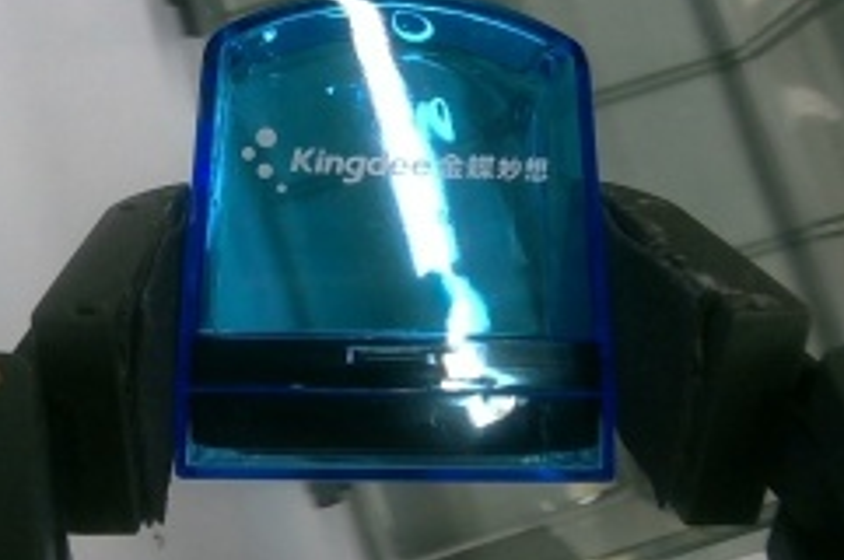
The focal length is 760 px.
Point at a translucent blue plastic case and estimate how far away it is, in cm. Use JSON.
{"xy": [393, 313], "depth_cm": 7.8}
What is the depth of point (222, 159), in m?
0.082
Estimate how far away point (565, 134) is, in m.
0.082
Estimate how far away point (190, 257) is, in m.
0.081
